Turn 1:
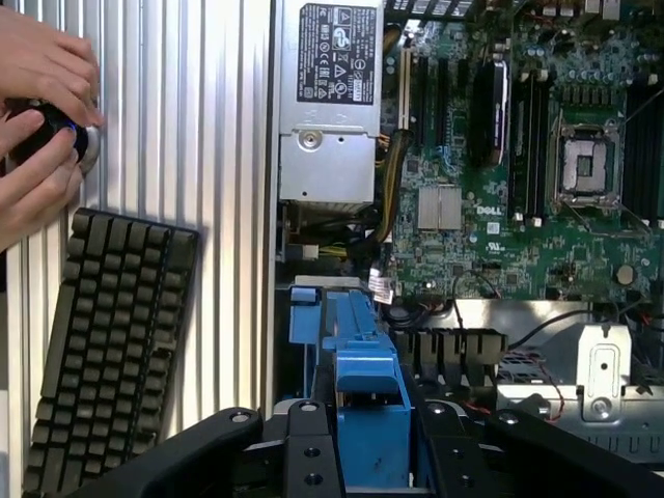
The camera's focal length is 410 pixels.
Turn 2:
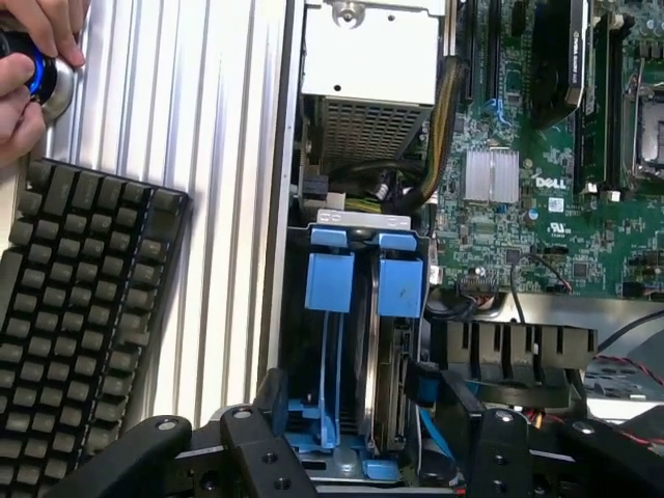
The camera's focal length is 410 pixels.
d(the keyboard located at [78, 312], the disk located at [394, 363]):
0.25 meters
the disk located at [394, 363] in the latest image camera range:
0.20 meters
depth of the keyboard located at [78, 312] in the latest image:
0.31 meters
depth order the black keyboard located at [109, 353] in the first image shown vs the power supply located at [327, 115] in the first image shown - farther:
the black keyboard
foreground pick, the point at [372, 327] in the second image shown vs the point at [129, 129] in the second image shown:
the point at [372, 327] in the second image shown
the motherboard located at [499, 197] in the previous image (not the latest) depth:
0.43 meters
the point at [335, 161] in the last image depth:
0.28 meters
